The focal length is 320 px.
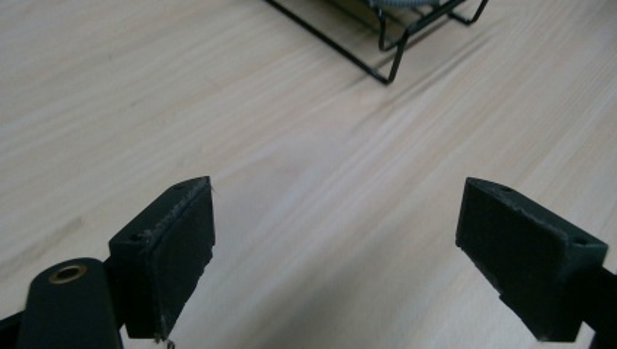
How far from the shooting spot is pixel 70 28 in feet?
0.765

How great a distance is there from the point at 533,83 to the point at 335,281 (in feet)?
0.664

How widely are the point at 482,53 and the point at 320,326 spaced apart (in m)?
0.227

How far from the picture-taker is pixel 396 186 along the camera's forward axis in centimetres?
17.4

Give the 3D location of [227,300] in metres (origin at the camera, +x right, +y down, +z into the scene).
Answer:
(-0.036, 0.056, 0.141)

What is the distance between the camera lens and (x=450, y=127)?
0.651ft

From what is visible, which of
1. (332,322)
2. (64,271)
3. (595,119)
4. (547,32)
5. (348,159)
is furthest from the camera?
(547,32)

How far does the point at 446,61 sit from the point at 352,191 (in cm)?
13.3

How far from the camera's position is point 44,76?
207mm

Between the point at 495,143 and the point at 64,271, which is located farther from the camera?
the point at 495,143

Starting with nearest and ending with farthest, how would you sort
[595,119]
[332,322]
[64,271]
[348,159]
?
[64,271], [332,322], [348,159], [595,119]

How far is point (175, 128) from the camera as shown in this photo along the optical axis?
7.43 inches

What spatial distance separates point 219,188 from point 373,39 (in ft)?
0.534

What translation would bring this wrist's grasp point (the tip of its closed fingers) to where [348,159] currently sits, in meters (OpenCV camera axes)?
(0.013, -0.016, 0.069)

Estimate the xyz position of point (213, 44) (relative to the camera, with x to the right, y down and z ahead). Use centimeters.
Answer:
(-7.0, -9.5, 23.0)

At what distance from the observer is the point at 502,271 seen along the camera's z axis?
0.259 ft

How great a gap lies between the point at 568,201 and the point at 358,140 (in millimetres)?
121

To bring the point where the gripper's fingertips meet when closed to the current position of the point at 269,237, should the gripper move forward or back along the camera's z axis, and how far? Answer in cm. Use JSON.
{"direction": "forward", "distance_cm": 4.3}

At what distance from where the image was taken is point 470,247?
8.9 cm

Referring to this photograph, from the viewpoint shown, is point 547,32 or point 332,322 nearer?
point 332,322

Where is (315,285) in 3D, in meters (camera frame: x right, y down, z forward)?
(0.003, 0.051, 0.146)

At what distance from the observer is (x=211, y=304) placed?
14.0 centimetres

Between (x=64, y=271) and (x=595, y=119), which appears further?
(x=595, y=119)

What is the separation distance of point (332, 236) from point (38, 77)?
217mm

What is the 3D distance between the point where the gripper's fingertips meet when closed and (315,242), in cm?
5.0

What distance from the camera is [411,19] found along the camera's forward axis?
0.254 meters

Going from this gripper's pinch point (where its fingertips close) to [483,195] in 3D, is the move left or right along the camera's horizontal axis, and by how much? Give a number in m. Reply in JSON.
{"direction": "right", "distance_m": 0.037}
